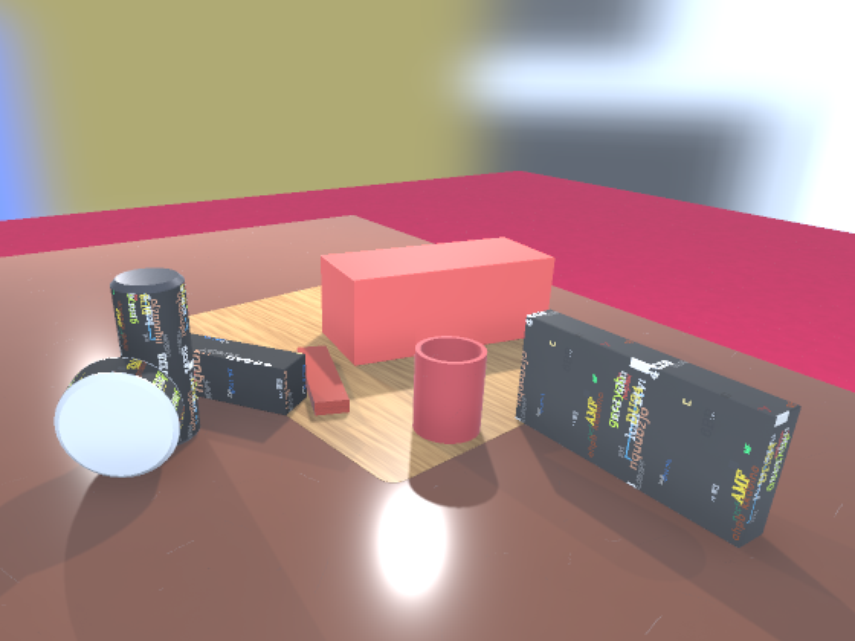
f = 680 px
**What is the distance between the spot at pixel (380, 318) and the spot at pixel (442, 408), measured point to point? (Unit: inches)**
6.6 inches

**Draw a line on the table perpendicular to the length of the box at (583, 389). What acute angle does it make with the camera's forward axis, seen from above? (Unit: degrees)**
53 deg

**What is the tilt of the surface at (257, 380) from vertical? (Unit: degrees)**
0 deg

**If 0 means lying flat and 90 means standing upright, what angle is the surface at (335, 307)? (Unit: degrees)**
90 deg

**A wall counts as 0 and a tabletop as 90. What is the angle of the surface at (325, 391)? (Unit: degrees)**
90 deg

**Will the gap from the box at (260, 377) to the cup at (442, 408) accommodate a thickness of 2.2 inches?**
Yes

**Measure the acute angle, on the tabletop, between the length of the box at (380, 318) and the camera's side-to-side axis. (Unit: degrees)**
27 deg

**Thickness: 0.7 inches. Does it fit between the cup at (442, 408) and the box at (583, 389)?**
Yes

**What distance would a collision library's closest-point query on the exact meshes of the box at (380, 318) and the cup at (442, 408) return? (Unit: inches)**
4.5 inches

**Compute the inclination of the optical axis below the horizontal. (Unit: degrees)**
20 deg

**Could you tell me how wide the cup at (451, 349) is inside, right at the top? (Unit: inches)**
1.9 inches

